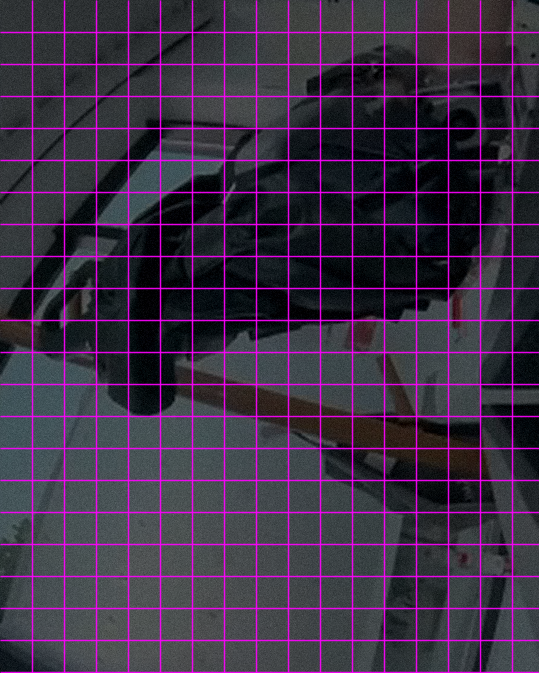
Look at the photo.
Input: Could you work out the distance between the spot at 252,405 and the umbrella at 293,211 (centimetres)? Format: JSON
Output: {"answer_cm": 25.8}
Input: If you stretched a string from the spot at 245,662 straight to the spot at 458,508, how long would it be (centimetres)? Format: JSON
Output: {"answer_cm": 103.4}
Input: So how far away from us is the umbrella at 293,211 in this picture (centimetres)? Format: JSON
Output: {"answer_cm": 12.4}
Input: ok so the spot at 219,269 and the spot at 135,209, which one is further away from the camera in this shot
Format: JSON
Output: {"answer": "spot at 135,209"}
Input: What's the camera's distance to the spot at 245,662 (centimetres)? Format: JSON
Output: {"answer_cm": 85.2}
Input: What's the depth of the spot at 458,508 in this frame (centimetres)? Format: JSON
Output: {"answer_cm": 29.0}
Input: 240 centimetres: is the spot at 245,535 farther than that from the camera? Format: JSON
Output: {"answer": false}
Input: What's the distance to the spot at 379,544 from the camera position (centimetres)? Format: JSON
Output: {"answer_cm": 100.4}
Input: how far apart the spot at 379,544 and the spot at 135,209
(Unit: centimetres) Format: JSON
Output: {"answer_cm": 182.2}
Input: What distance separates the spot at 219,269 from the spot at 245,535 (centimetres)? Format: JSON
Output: {"answer_cm": 112.0}
